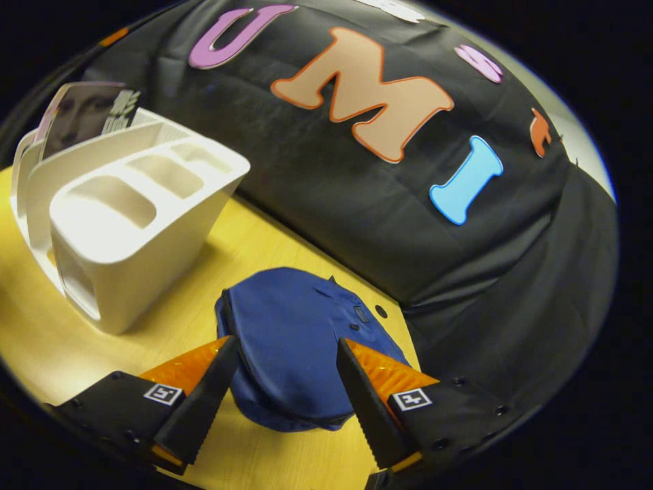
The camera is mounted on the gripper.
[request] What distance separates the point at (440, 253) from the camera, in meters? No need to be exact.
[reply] 0.62 m
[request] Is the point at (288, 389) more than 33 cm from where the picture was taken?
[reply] No
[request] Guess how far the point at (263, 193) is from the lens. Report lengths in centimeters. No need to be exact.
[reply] 55 cm
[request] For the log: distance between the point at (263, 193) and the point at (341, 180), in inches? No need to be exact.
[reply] 8 in
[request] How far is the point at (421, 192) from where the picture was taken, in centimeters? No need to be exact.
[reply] 53 cm
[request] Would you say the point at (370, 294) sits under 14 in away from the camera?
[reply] No
